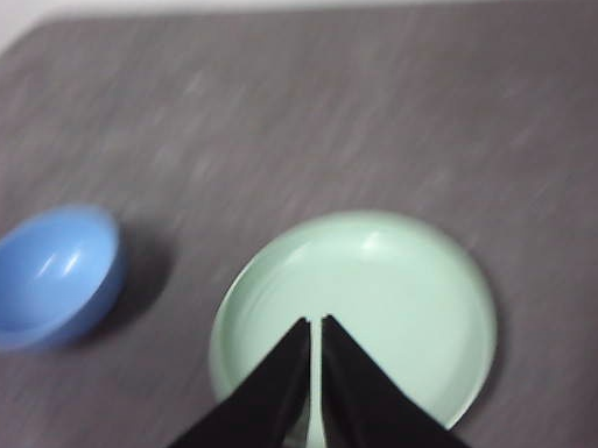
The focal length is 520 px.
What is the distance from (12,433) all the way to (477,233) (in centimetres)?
40.1

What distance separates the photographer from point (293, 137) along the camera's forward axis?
1.829ft

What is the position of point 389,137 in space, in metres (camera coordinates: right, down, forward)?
(0.091, -0.087, 0.521)

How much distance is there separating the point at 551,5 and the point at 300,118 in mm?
321

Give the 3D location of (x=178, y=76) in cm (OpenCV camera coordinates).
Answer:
(-15.8, -19.5, 69.1)

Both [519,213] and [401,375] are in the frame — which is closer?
[401,375]

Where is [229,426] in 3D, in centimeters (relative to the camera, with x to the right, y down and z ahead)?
(-1.0, 3.0, 7.8)

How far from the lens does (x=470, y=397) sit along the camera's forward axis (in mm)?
328

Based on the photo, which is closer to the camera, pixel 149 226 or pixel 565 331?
pixel 565 331

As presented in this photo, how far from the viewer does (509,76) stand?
0.534m

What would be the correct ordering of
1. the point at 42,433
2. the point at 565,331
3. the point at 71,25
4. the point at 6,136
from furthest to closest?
the point at 71,25 > the point at 6,136 > the point at 42,433 > the point at 565,331

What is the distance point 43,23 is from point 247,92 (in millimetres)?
501

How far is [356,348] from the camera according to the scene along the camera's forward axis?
10.5 centimetres

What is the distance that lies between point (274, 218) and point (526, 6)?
39.9cm

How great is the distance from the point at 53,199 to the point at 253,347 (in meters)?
0.327

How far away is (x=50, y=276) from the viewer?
0.507 meters

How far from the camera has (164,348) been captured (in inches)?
17.11

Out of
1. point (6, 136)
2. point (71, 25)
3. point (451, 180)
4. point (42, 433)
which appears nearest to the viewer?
point (42, 433)

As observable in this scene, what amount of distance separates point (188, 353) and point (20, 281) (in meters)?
0.187

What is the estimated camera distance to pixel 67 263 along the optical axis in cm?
51.3

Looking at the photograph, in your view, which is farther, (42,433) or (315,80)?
(315,80)

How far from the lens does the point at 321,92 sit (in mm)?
596

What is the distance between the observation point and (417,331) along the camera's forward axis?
0.387 m
